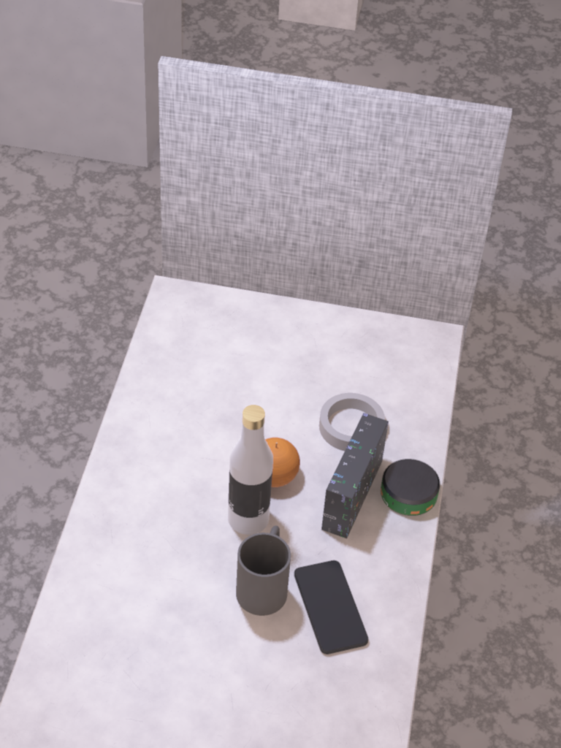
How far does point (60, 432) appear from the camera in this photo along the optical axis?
3.161m

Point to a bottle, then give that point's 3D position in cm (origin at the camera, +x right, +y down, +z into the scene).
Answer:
(250,475), at (-4.0, 13.9, 189.0)

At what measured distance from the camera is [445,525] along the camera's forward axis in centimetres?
303.5

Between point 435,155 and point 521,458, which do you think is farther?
point 521,458

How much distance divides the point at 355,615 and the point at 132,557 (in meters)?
0.323

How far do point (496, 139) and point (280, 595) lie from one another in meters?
0.779

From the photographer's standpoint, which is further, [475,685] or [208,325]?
[475,685]

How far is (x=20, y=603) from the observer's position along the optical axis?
9.343 ft

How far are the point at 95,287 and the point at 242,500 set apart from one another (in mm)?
1653

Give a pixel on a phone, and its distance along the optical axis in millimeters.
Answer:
[331, 607], 1903 millimeters

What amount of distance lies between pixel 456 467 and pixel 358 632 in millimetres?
1310

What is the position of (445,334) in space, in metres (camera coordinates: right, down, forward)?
(0.270, -0.064, 2.280)

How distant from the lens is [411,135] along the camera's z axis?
2.151 metres

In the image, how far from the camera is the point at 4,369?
3.282 metres

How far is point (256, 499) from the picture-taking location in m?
1.930

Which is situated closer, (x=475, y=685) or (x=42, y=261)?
(x=475, y=685)

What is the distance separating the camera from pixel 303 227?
2.328 metres

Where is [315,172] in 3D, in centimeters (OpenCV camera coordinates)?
(5.6, -32.5, 223.8)

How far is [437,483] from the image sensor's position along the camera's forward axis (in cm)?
202.4
